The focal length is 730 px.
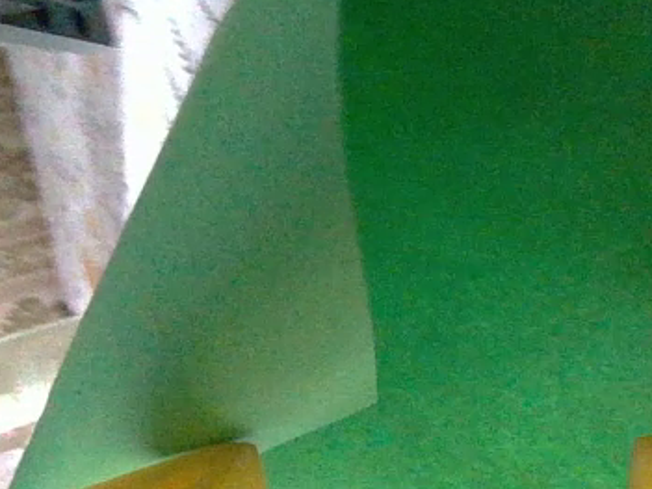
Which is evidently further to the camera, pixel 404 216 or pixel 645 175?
pixel 404 216

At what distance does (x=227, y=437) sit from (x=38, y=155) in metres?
0.517

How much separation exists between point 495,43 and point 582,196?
25mm

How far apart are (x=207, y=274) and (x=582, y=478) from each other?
0.065 m

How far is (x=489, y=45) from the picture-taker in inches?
4.01

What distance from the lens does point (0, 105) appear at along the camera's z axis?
24.95 inches

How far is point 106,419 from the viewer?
0.342ft

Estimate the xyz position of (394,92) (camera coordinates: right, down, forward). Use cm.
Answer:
(1.1, -2.4, 11.1)

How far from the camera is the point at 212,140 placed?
3.96 inches

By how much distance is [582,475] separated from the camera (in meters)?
0.110

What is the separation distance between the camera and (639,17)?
0.084 metres

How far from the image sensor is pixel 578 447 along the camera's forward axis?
10.9 centimetres

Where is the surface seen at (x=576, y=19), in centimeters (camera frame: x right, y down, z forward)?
(3.3, -3.0, 9.1)

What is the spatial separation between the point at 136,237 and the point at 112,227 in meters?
0.315

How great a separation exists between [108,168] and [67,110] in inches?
3.07

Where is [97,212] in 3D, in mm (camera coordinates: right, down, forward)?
(-126, -18, 430)

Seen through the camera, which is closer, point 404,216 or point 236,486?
point 236,486

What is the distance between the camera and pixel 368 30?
110 mm

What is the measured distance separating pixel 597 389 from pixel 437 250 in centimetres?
3.2

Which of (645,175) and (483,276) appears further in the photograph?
(483,276)

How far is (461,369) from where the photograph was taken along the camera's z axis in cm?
12.0
